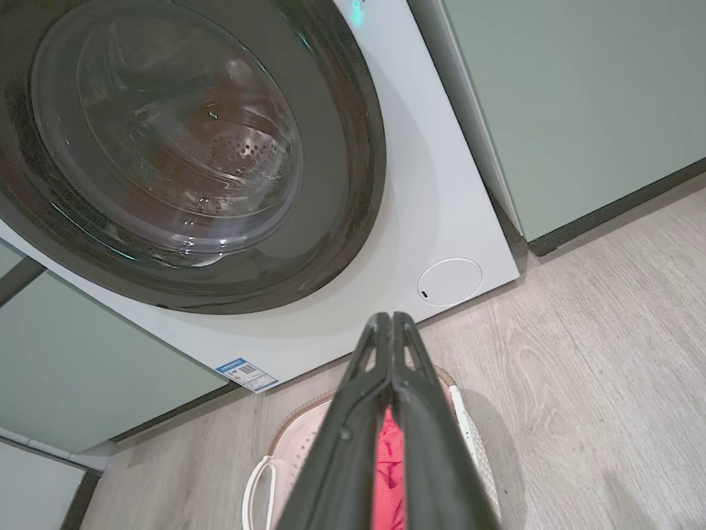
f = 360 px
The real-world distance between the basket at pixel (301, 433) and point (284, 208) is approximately 332mm.
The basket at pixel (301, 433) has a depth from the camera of 548mm.
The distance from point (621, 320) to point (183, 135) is 663mm.
